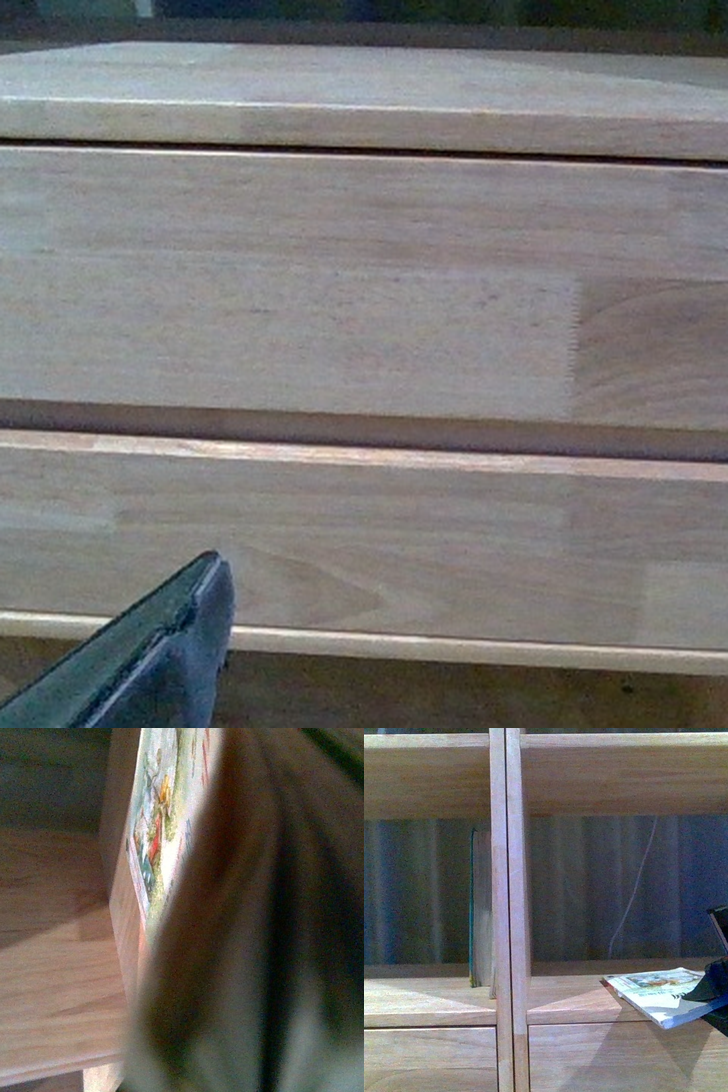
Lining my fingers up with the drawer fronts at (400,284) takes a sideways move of 0.046 m left.
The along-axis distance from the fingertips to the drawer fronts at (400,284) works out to 0.286 m.
